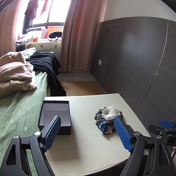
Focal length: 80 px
Depth check: is pixel (103, 101) in front of pixel (89, 116) from the camera's point of view? Reply YES or NO. Answer: NO
Can you measure pixel (70, 128) to pixel (89, 116)? Reply in plain English. Answer: The 3D distance between pixel (70, 128) and pixel (89, 116) comes to 12.2 cm.
Distance from camera: which is greater, pixel (110, 69) or pixel (105, 105)? Reply in plain English. Answer: Of pixel (110, 69) and pixel (105, 105), the one farther from the camera is pixel (110, 69).
Is pixel (43, 96) further back in the scene than pixel (70, 128)? Reply YES or NO. Answer: YES
How far off is pixel (67, 42) from pixel (105, 105)? Reply in plain English. Answer: The straight-line distance between pixel (105, 105) and pixel (67, 42) is 137.2 cm.
